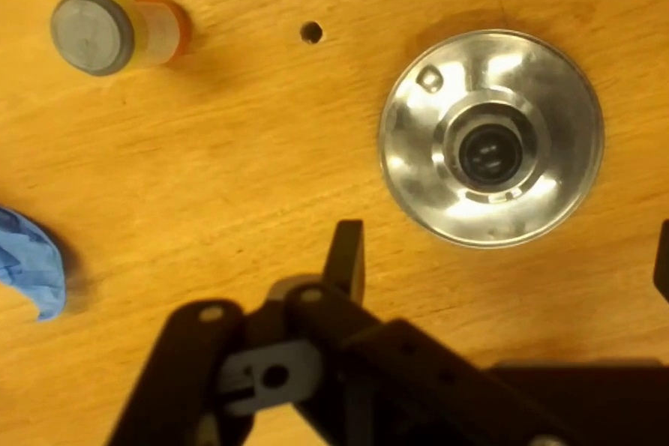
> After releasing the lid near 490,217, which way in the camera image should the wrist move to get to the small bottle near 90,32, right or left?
left
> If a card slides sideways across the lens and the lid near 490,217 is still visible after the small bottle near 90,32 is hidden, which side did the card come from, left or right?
left
